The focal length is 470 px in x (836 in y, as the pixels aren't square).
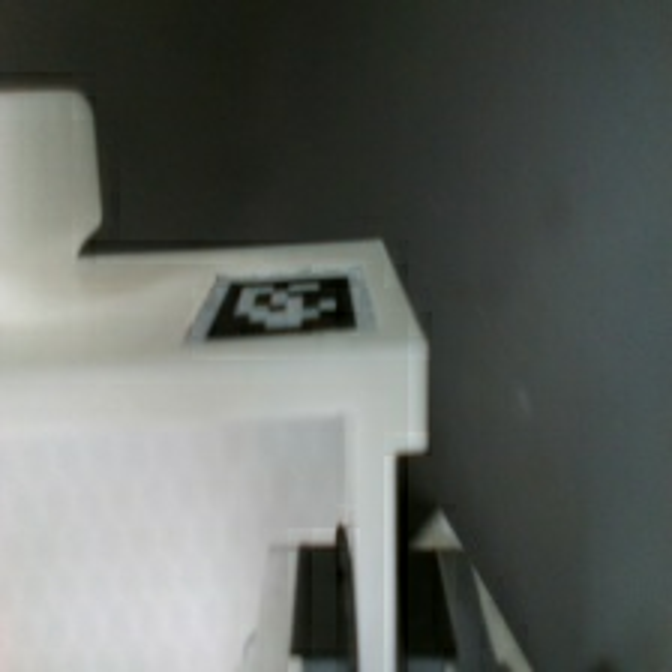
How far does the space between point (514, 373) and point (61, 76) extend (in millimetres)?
164

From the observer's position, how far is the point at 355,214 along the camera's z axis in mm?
162

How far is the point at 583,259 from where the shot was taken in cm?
16.6

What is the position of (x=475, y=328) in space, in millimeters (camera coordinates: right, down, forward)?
(49, 0, 172)

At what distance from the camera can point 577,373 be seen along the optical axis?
176mm

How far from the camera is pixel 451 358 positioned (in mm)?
174

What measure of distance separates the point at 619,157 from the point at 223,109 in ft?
0.43

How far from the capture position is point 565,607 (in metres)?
0.20

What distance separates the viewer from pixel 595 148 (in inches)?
6.19

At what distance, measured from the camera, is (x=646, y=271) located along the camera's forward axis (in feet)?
0.55

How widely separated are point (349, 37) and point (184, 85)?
53 mm

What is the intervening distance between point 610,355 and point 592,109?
5.3cm

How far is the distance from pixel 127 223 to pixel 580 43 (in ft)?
0.50

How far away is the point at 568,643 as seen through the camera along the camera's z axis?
0.672 feet

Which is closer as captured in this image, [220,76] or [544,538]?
[220,76]

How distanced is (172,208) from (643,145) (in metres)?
0.16

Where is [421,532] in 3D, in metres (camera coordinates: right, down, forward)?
(0.033, 0.046, 0.192)

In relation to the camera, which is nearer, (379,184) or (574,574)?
(379,184)

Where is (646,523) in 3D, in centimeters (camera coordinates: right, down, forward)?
(12.3, 4.4, 19.2)

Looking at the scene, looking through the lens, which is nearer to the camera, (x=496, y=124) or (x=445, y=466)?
(x=496, y=124)

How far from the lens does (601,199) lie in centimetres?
16.1
